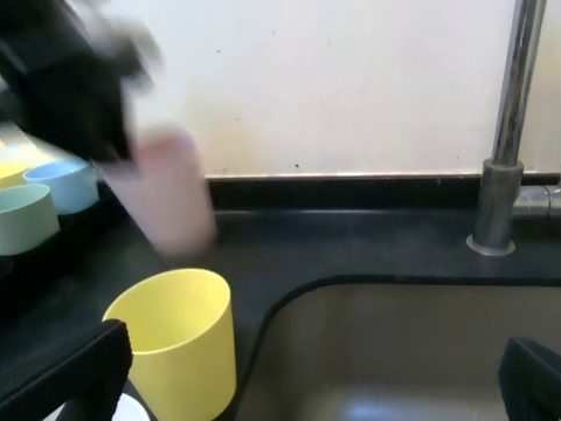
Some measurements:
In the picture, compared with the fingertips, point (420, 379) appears lower.
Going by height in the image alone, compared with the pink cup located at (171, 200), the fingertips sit lower.
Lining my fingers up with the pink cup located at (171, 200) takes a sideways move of 14.1 cm left.
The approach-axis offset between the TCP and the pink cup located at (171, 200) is 20.8 cm.
